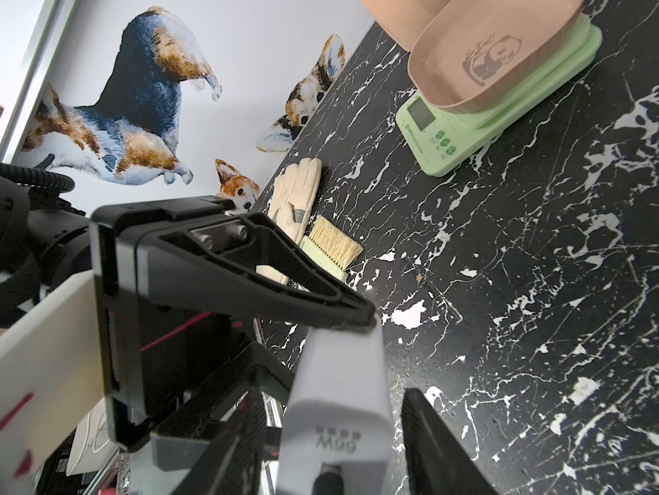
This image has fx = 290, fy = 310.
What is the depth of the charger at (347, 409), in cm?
7.4
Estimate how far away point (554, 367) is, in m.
0.217
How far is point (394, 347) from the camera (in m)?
0.312
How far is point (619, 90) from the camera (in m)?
0.249
